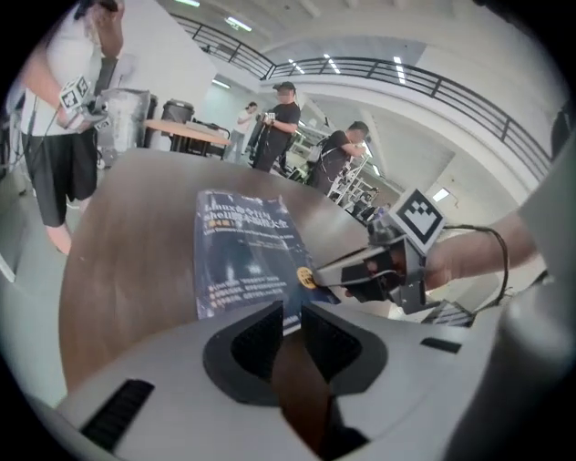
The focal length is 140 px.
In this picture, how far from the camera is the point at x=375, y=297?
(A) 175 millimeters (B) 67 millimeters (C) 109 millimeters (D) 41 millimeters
A
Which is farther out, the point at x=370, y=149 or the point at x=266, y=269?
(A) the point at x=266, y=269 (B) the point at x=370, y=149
B
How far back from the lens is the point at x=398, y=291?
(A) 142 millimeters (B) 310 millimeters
A
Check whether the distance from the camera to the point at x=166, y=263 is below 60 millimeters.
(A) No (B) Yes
A
